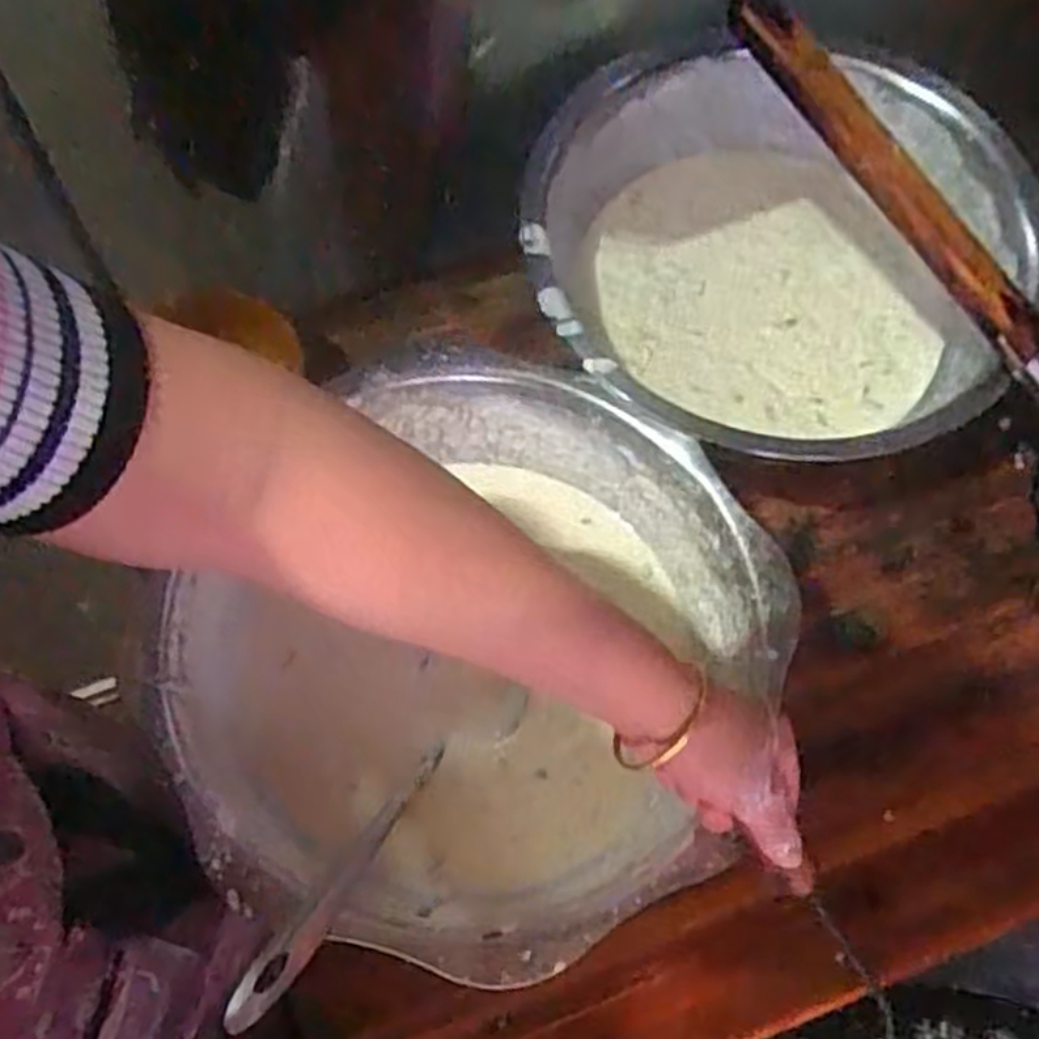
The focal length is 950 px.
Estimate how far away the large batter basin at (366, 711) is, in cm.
55.7
